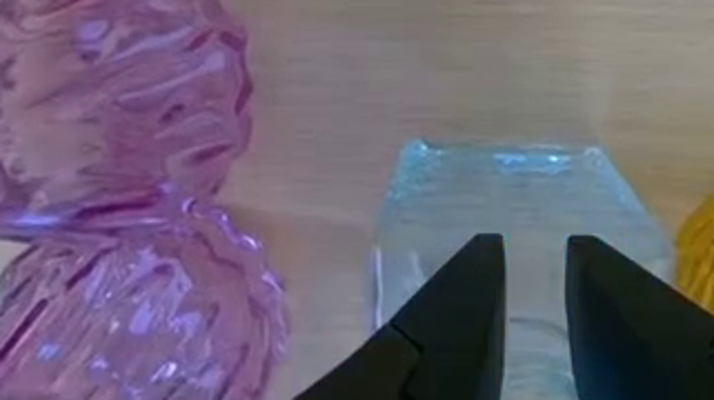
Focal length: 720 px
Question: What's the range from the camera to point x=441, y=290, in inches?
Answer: Its depth is about 3.3 in.

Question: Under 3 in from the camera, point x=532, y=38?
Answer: no

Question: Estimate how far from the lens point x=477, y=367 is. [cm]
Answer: Maybe 6.6 cm.

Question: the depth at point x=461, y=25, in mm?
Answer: Depth: 176 mm.

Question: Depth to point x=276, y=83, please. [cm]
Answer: That's 18.7 cm.

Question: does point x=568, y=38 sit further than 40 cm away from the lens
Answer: no

